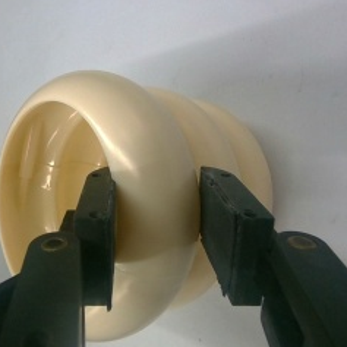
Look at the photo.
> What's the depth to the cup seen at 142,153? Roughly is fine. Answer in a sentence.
I'd say 86 millimeters.
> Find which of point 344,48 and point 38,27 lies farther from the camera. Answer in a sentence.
Point 38,27, it's more distant.
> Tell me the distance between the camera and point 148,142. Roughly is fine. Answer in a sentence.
The camera is 86 millimeters from point 148,142.
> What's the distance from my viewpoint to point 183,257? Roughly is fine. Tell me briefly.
Approximately 94 millimeters.
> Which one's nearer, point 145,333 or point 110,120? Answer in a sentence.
Point 110,120 is in front.
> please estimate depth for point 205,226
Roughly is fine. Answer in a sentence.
I'd say 95 millimeters.
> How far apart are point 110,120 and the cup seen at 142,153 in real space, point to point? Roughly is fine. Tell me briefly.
approx 12 millimeters
